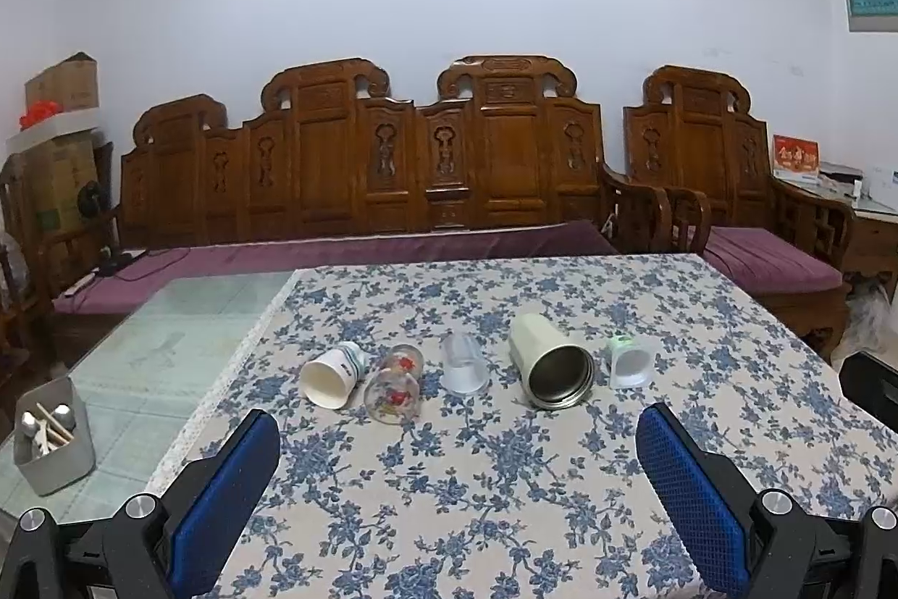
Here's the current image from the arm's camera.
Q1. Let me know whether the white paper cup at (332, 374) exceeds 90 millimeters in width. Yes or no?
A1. No.

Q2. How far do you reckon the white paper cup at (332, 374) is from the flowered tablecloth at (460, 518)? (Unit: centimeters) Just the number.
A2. 24.6

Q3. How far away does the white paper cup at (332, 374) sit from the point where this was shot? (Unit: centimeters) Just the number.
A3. 53.8

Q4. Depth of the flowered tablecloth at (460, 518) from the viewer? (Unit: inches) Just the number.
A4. 15.4

